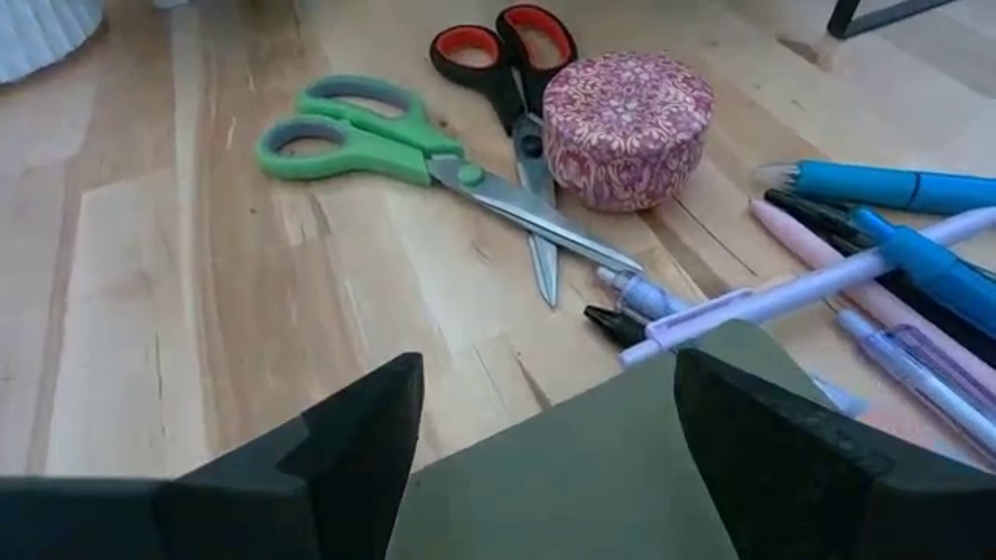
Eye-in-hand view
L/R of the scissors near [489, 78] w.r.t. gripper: Left.
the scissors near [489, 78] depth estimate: 25 centimeters.
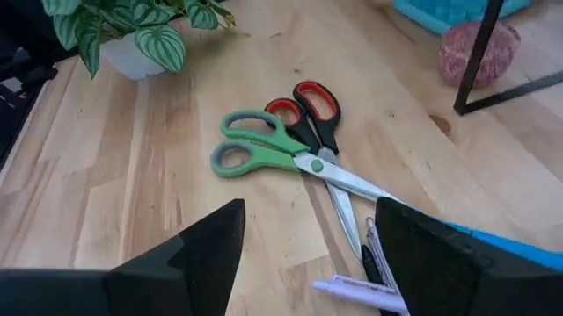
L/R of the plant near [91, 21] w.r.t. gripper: Left.
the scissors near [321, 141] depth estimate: 27 centimeters.
